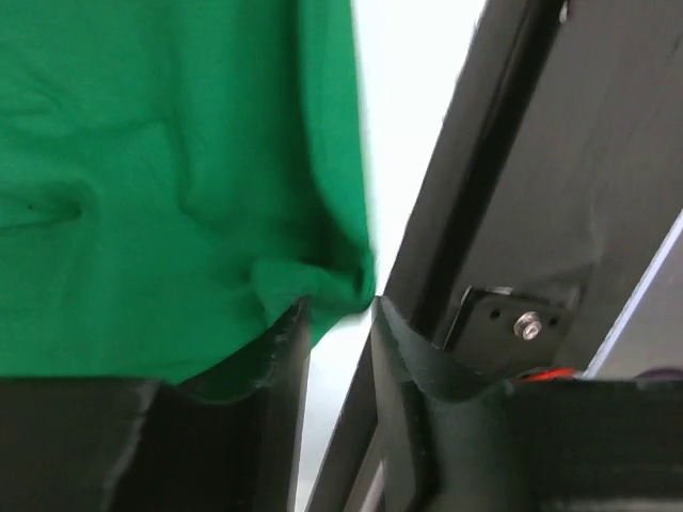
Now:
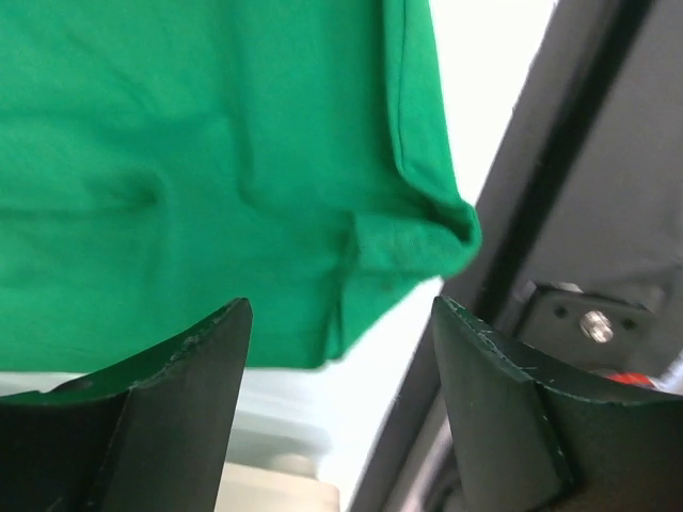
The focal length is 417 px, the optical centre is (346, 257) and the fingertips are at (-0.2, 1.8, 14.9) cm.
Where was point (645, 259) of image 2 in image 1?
[562, 262]
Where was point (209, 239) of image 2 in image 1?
[140, 255]
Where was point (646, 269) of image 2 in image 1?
[564, 271]
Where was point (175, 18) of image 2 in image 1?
[102, 17]
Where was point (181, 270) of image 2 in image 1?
[107, 290]
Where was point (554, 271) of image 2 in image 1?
[486, 276]
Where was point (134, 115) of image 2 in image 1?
[56, 120]
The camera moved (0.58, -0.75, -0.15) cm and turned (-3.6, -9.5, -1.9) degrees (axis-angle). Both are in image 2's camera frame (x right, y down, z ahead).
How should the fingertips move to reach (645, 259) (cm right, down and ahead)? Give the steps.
Same point in image 1: (562, 262)
Lens distortion: small
Without the rotation = (562, 262) rotated by (3.6, 9.5, 1.9) degrees = (659, 244)
Shift in y = 244 - 259 = -15 px
Pixels from centre = 244 - 257 = -13 px
Depth = (focal length · move down - pixels from centre · move ahead) / shift = (417 · (-0.75) - (-13) · (-0.15)) / (-15) = (-312.75 - 1.95) / (-15) = -314.7 / (-15) = 21.0 cm
Right of the camera ≈ 15.3 cm
Down from the camera ≈ 0.1 cm
From the fingertips = (right, down, depth) - fingertips = (15.3, 0.1, 21.0) - (-0.2, 1.8, 14.9) = (15.5, -1.7, 6.1) cm
Between the fingers? no
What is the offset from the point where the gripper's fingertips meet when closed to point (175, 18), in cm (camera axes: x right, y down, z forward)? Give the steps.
Same point in image 1: (102, 17)
Lens distortion: small
Without the rotation = (102, 17) rotated by (3.6, 9.5, 1.9) degrees = (188, -5)
Shift in y = -5 - 18 = -23 px
Pixels from centre = -5 - 257 = -262 px
Depth = (focal length · move down - pixels from centre · move ahead) / shift = (417 · (-0.75) - (-262) · (-0.15)) / (-23) = (-312.75 - 39.3) / (-23) = -352.05 / (-23) = 15.3 cm
Right of the camera ≈ -6.4 cm
Down from the camera ≈ -8.9 cm
From the fingertips = (right, down, depth) - fingertips = (-6.4, -8.9, 15.3) - (-0.2, 1.8, 14.9) = (-6.2, -10.7, 0.4) cm
Between the fingers? no
